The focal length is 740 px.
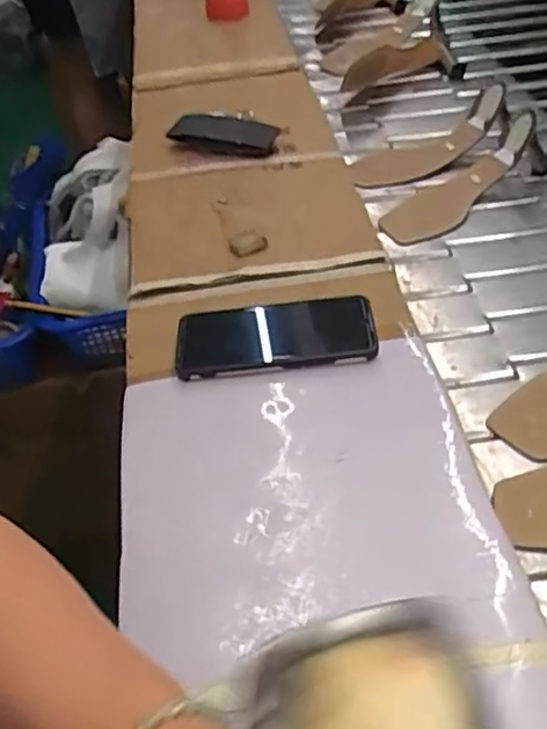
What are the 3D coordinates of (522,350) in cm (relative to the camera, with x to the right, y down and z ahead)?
(22.2, -1.2, 65.9)

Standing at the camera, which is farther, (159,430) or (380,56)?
(380,56)

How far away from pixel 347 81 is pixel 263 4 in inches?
11.07

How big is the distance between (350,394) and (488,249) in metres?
0.295

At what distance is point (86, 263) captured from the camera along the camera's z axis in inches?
38.44

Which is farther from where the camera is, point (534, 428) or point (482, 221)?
point (482, 221)

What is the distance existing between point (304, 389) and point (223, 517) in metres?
0.122

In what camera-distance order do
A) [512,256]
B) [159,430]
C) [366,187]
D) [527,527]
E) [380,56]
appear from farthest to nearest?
1. [380,56]
2. [366,187]
3. [512,256]
4. [159,430]
5. [527,527]

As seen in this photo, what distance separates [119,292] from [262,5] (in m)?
0.628

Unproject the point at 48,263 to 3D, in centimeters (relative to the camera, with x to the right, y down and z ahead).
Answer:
(-29.3, -13.1, 98.0)

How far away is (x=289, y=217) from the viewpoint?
0.769m

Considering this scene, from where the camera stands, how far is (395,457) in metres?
0.542

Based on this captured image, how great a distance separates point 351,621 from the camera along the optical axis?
20.2cm

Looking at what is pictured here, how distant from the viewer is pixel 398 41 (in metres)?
1.160

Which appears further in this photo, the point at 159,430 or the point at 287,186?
the point at 287,186

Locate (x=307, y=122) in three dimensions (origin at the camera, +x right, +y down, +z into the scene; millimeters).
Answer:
(42, -297, 923)

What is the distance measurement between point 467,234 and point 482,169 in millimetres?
109

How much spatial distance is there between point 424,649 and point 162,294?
53.2 cm

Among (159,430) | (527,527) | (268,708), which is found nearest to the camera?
(268,708)

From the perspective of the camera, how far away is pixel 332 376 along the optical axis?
59.0 cm

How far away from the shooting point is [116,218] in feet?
3.210

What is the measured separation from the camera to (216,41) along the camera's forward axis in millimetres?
1180

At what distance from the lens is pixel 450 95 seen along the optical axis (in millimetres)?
1041
